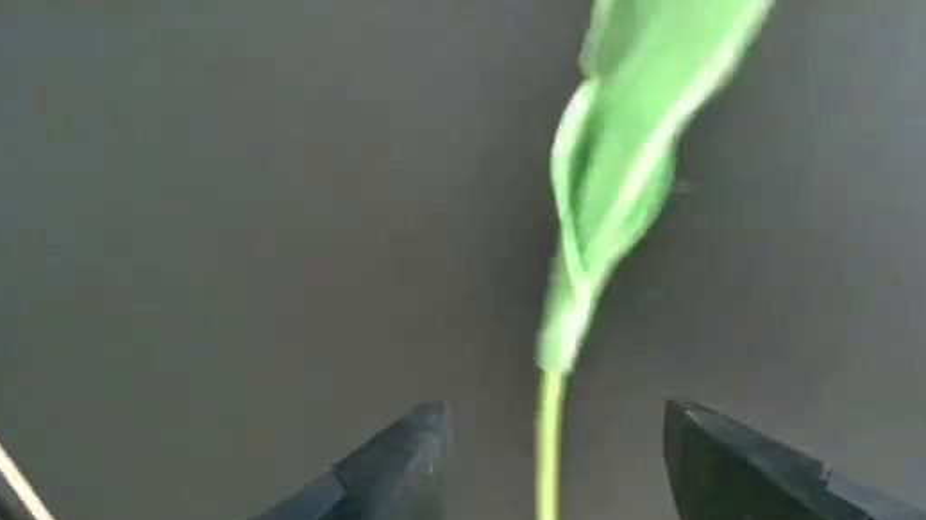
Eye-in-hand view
The up/down offset of the stem @ column 549, row 483 from the tool axis, in the gripper's own frame, is 31 millimeters down.
The stem @ column 549, row 483 lies at roughly 141 millimeters from the camera.
